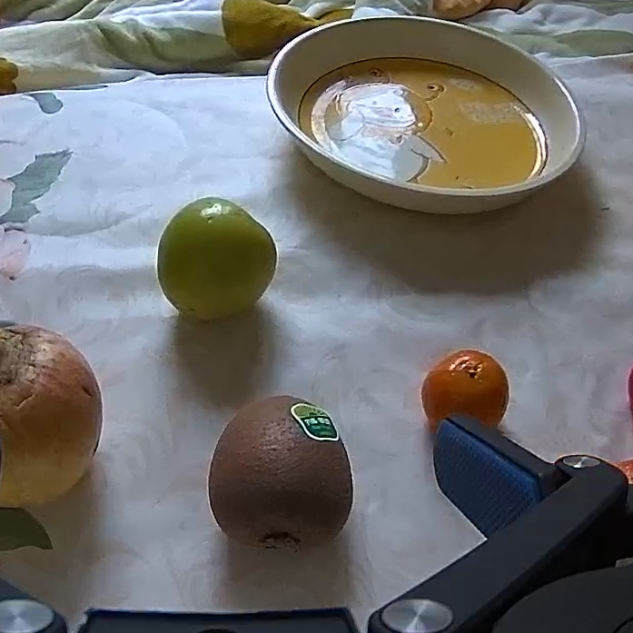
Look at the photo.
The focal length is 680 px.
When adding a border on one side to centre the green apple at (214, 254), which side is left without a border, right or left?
Right
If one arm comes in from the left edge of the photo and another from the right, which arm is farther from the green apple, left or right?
Right
